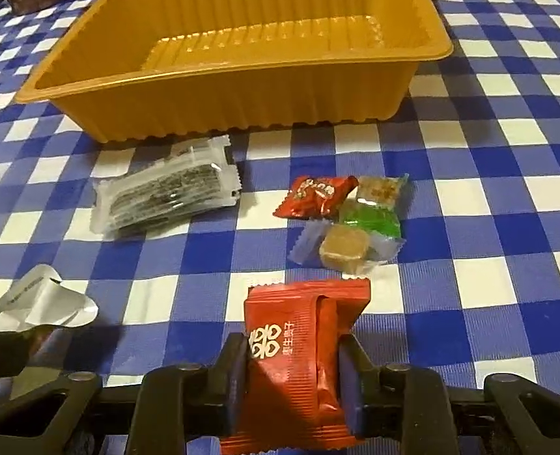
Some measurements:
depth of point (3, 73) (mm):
454
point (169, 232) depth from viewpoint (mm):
268
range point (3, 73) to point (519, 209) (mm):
507
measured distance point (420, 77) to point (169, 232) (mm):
210
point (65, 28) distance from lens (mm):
506
